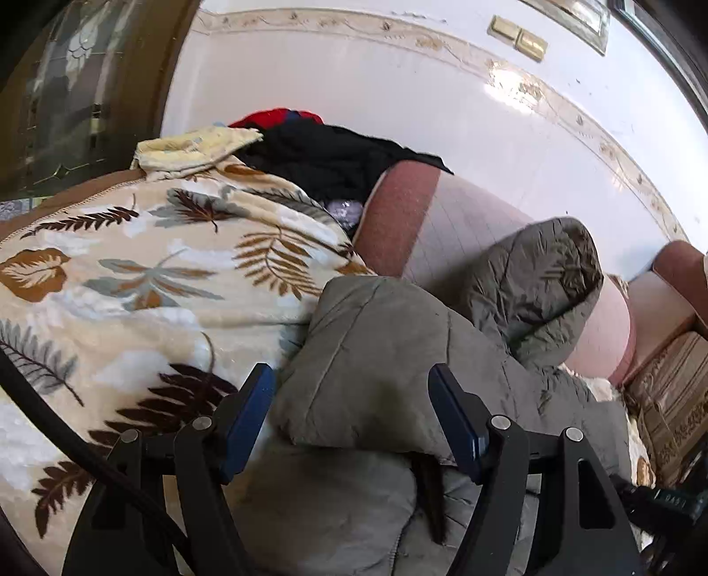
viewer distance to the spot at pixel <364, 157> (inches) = 21.0
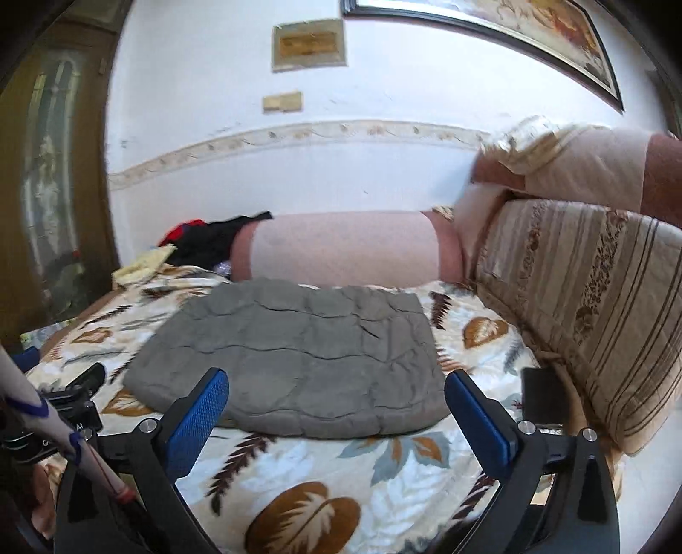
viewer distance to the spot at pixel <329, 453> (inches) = 12.2
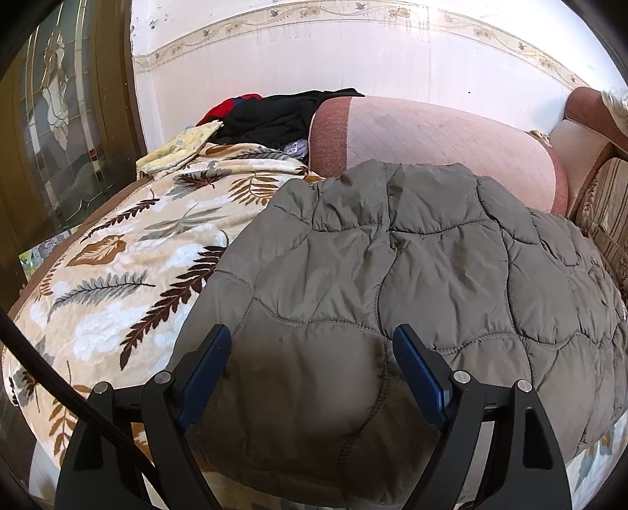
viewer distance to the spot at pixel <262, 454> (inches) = 3.6
